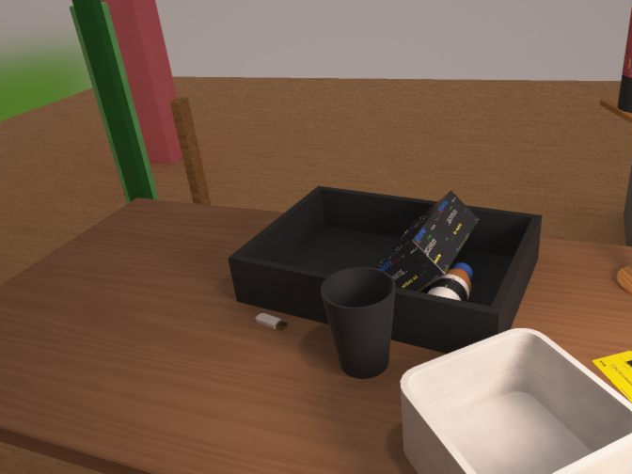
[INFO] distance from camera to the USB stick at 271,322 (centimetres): 77.6
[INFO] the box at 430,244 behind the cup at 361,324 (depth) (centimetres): 12.1
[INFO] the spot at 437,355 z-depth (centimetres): 69.3
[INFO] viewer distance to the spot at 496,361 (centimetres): 59.0
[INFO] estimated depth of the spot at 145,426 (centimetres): 64.9
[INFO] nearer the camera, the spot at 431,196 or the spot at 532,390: spot at 532,390
